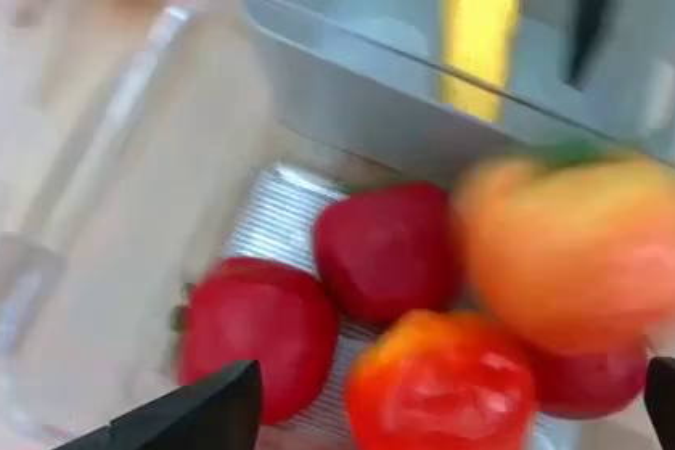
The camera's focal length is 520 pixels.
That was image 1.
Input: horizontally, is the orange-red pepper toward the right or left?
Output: right
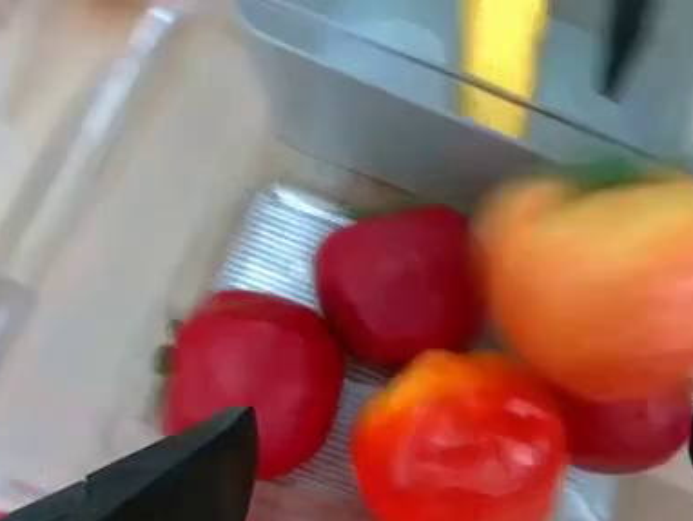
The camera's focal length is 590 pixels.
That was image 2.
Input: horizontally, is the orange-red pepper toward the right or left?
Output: right
